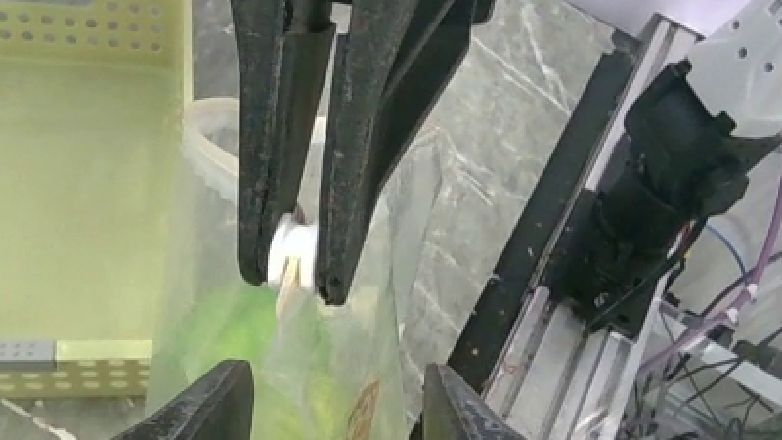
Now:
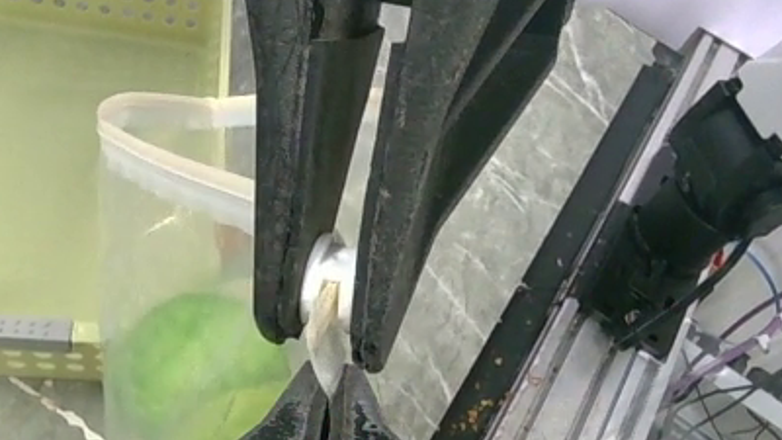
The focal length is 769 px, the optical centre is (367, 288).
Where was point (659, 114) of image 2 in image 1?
[621, 100]
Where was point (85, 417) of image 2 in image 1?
[76, 433]
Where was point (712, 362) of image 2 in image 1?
[695, 338]
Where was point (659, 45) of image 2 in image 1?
[618, 33]
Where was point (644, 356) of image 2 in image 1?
[615, 337]
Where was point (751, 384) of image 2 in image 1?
[737, 357]
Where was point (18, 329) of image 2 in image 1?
[4, 352]
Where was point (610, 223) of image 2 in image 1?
[577, 211]
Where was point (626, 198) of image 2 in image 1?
[591, 185]
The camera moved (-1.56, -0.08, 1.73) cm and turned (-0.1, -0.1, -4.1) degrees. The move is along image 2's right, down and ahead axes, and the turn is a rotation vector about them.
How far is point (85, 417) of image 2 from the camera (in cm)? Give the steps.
In image 1: (76, 433)
Lens distortion: small
Corrected for the turn = (76, 433) rotated by (0.1, 0.1, 4.1) degrees = (68, 410)
Parallax in x = 68 - 85 = -17 px
Pixels from centre = 68 - 367 = -299 px
Depth = (focal length × move right - pixels from centre × move ahead) / parallax = (769 × (-1.56) - (-299) × 1.73) / (-17) = (-1199.64 - (-517.27)) / (-17) = -682.37 / (-17) = 40.1 cm
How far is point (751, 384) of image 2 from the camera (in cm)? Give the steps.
In image 1: (737, 357)
Lens distortion: small
Corrected for the turn = (737, 357) rotated by (0.1, 0.1, 4.1) degrees = (733, 382)
Parallax in x = 733 - 751 = -18 px
Pixels from centre = 733 - 367 = 366 px
Depth = (focal length × move right - pixels from centre × move ahead) / parallax = (769 × (-1.56) - 366 × 1.73) / (-18) = (-1199.64 - 633.18) / (-18) = -1832.82 / (-18) = 101.8 cm
